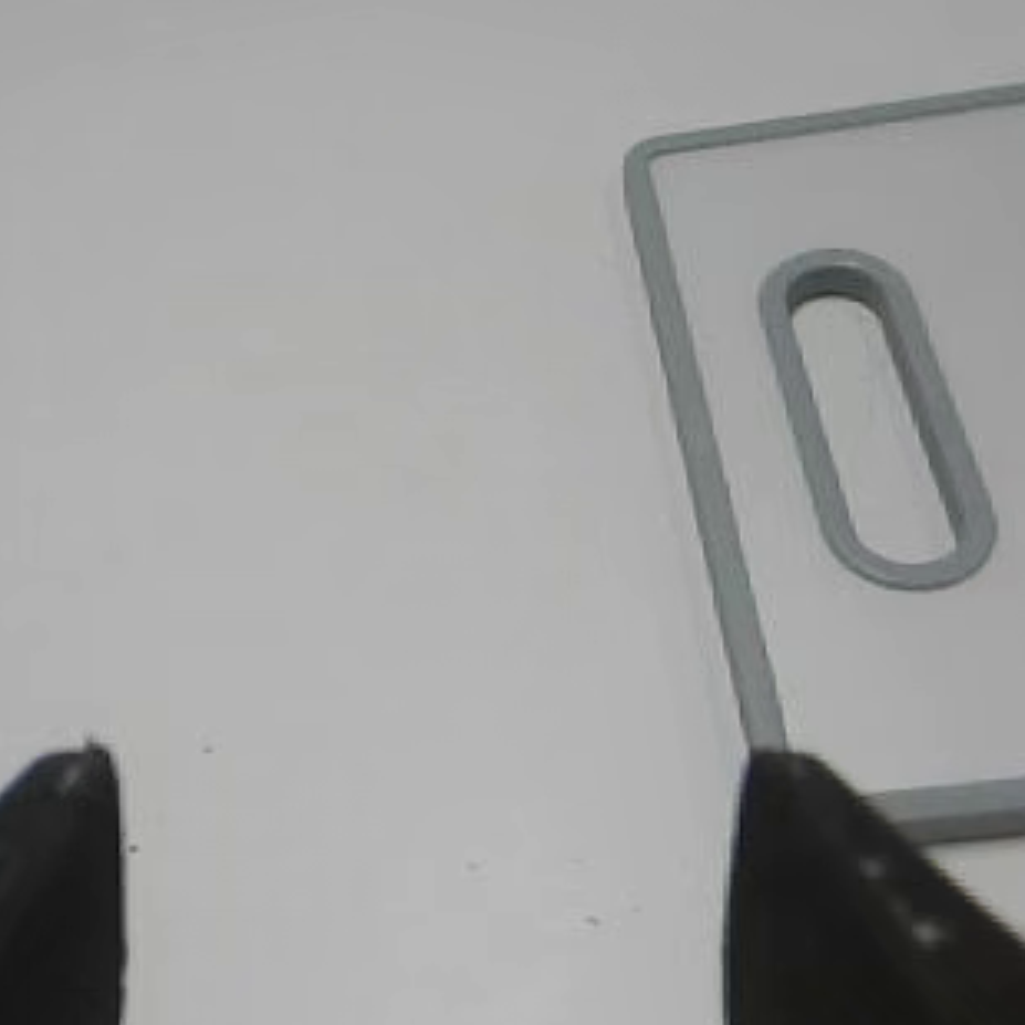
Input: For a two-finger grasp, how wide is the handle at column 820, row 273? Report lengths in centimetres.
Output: 4
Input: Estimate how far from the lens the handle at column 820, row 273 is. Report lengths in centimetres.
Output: 46
